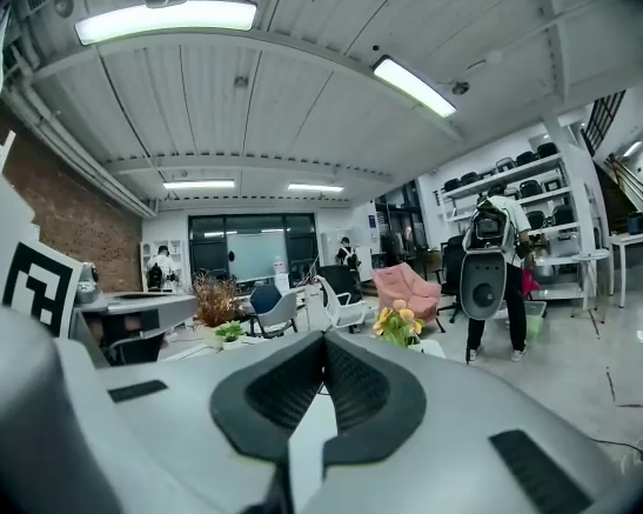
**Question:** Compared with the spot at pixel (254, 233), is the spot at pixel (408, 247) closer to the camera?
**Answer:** no

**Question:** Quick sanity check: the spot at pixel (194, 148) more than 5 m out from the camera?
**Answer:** no

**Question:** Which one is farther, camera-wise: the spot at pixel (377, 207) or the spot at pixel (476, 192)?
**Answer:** spot at pixel (377, 207)

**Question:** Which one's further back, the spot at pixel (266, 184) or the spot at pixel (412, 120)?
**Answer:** spot at pixel (266, 184)

